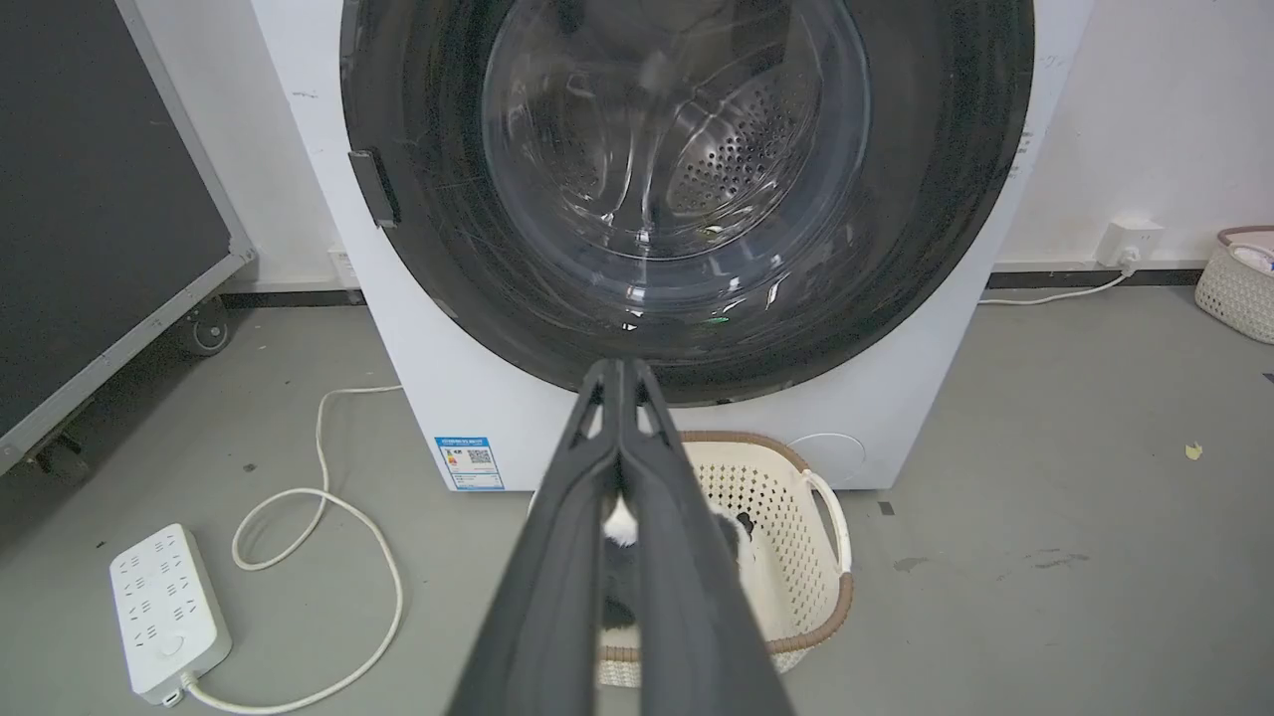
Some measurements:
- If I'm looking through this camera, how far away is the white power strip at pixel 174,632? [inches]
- Approximately 21.3 inches.
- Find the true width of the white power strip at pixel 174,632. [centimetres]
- Approximately 11.0 centimetres.
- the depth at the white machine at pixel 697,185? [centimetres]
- Approximately 44.9 centimetres.
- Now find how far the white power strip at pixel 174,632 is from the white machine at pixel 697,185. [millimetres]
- Approximately 780 millimetres.
